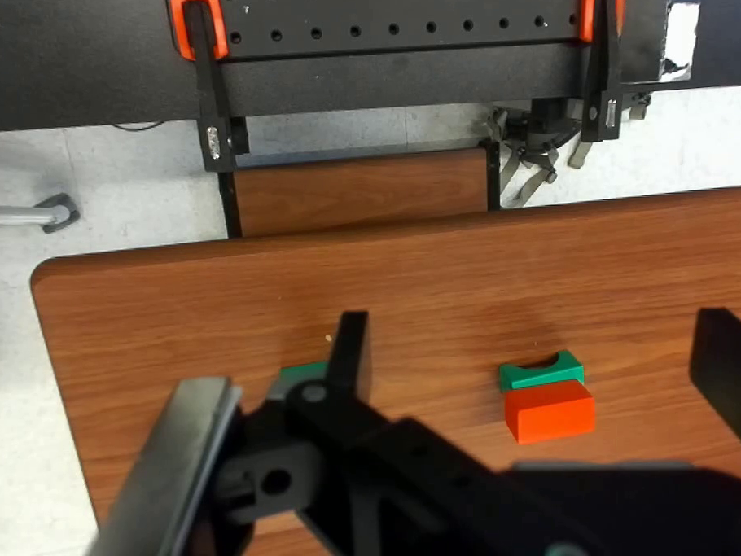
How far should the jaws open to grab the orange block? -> 3.9 cm
